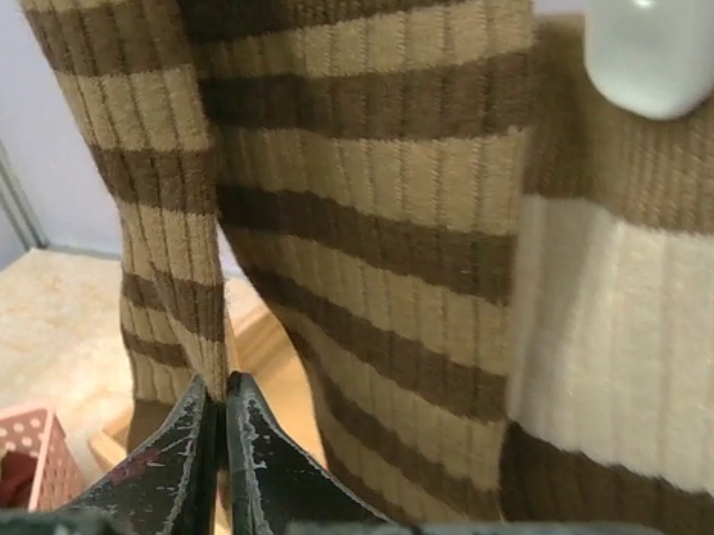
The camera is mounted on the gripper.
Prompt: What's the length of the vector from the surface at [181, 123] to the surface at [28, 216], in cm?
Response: 95.9 cm

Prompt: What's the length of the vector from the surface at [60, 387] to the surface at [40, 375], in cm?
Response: 4.1 cm

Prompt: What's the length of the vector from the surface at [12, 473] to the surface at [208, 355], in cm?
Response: 43.7 cm

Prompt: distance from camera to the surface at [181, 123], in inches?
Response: 4.7 in

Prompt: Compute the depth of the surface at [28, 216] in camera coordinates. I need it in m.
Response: 0.952 m

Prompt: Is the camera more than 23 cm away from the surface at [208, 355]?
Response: No

